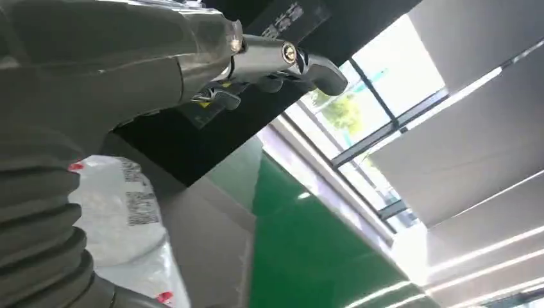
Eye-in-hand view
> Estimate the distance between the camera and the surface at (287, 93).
About 356 millimetres from the camera.
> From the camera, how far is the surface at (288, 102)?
Around 364 millimetres.
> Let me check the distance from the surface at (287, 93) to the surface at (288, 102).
roughly 13 millimetres
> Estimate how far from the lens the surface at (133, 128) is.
Estimated at 401 millimetres.
